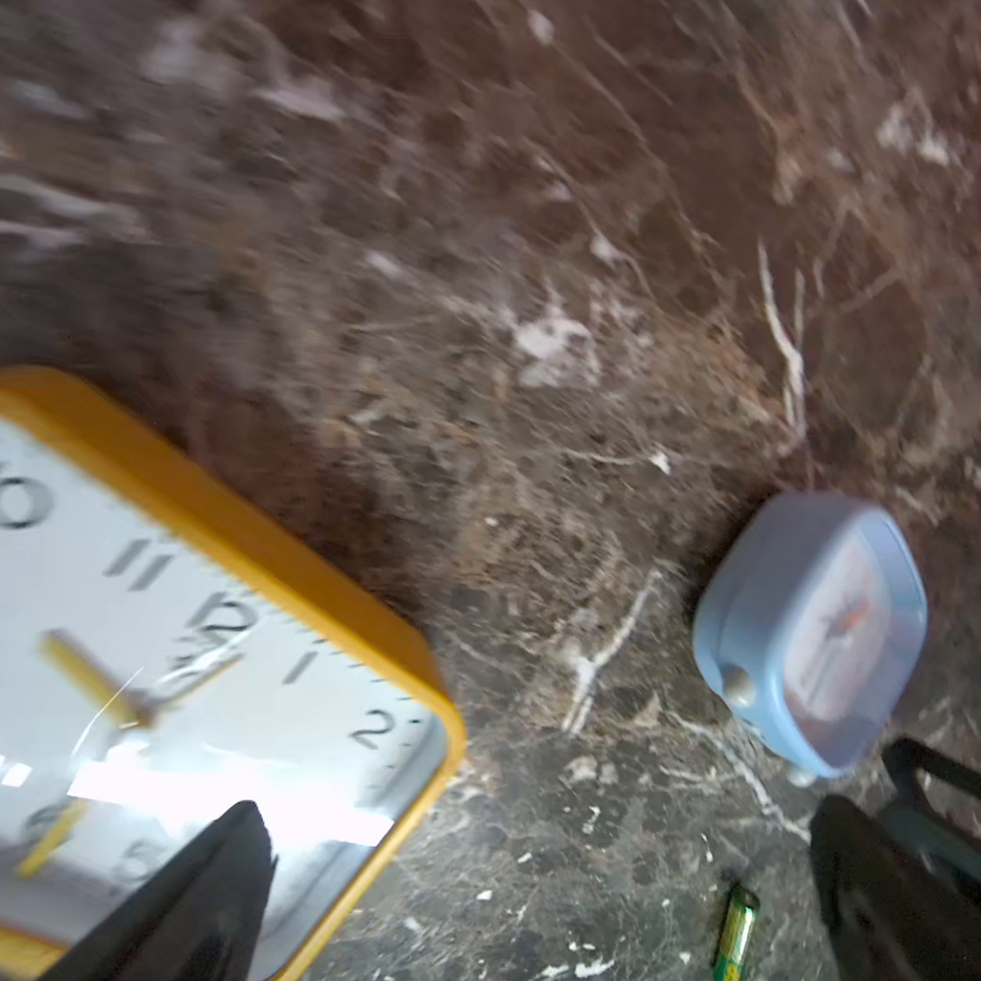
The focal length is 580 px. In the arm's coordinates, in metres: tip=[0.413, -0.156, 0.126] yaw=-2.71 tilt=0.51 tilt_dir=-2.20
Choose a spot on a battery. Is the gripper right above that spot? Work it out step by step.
Battery: at (742, 900)
Going straight down, the gripper lands at: (393, 600)
Offset right in the image ≈ 0.161 m
Offset up in the image ≈ -0.178 m
Image right, in the arm's axes = (cos(yaw), sin(yaw)) = (cos(-2.71), sin(-2.71)) = (-0.908, -0.418)
Image up, in the arm's axes = (-sin(yaw), cos(yaw)) = (0.418, -0.908)
Move = offset right × image right + offset up × image up = 0.161 × (-0.908, -0.418) + (-0.178) × (0.418, -0.908) = (-0.221, 0.094) m
New position = tip + move = (0.413, -0.156) + (-0.221, 0.094) = (0.192, -0.062) m
Distance to move = √((-0.221)² + 0.094²) = 0.240 m
Lined up (within 0.02 m)? 0.240 ≥ 0.02, so no
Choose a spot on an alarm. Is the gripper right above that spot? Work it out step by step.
Alarm: at (794, 613)
Going straight down, the gripper lands at: (393, 600)
Offset right in the image ≈ 0.131 m
Offset up in the image ≈ -0.013 m
Image right, in the arm's axes = (cos(yaw), sin(yaw)) = (cos(-2.71), sin(-2.71)) = (-0.908, -0.418)
Image up, in the arm's axes = (-sin(yaw), cos(yaw)) = (0.418, -0.908)
Move = offset right × image right + offset up × image up = 0.131 × (-0.908, -0.418) + (-0.013) × (0.418, -0.908) = (-0.124, -0.043) m
New position = tip + move = (0.413, -0.156) + (-0.124, -0.043) = (0.289, -0.199) m
Distance to move = √((-0.124)² + (-0.043)²) = 0.131 m
Lined up (within 0.02 m)? 0.131 ≥ 0.02, so no
